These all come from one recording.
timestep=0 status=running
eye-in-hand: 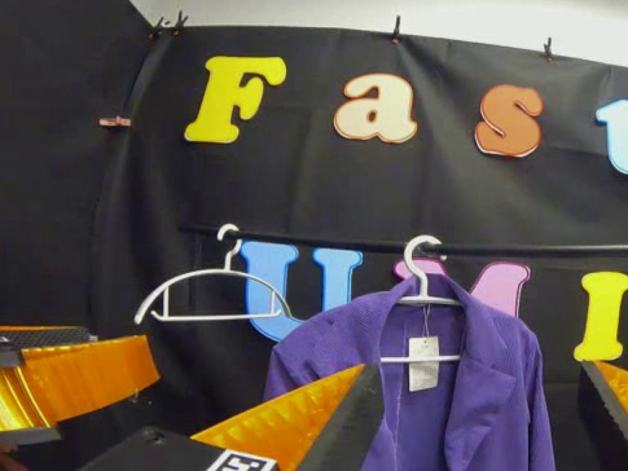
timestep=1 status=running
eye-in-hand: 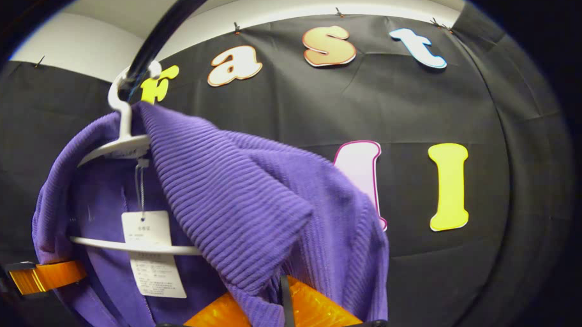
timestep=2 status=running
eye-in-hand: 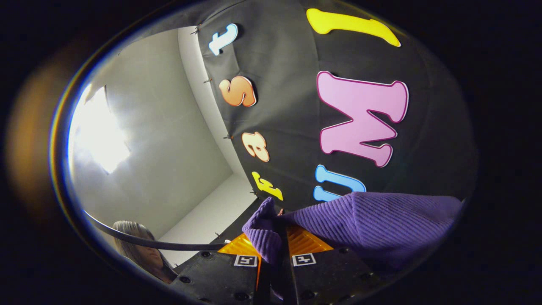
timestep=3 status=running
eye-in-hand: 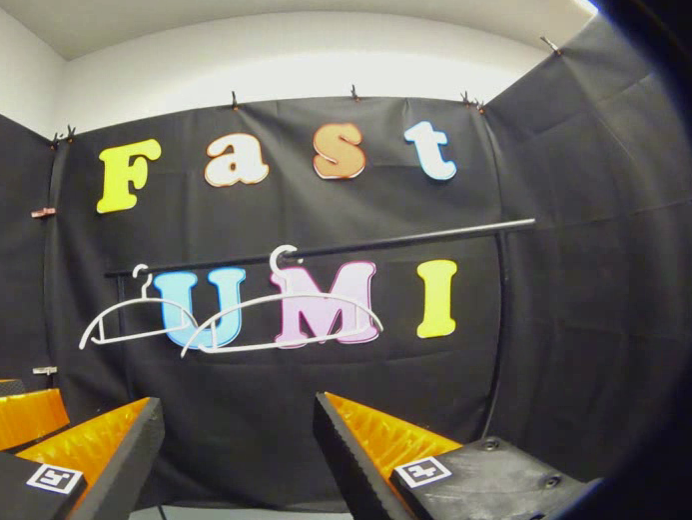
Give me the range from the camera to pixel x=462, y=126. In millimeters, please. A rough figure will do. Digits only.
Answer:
1247
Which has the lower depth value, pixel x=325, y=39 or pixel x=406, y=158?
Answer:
pixel x=406, y=158
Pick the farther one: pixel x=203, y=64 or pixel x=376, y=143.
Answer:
pixel x=203, y=64
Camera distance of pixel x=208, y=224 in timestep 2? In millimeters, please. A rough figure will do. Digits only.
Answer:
1720
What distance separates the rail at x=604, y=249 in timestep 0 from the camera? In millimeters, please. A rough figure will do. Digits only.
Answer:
388
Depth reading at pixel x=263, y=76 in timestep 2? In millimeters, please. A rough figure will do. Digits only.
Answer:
456
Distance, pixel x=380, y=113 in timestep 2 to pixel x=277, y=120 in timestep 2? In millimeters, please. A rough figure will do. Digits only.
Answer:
411
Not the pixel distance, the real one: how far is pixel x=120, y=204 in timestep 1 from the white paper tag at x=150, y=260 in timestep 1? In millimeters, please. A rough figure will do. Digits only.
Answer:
61
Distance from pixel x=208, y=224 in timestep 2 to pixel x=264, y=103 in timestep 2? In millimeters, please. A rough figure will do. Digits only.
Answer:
2141
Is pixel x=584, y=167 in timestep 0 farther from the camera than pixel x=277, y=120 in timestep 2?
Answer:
yes
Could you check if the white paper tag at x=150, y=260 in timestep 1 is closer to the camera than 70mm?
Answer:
no
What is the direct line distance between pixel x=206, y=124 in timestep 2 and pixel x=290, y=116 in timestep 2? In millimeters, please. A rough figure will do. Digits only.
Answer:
1818
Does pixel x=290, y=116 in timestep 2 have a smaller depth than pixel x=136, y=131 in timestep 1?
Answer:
no
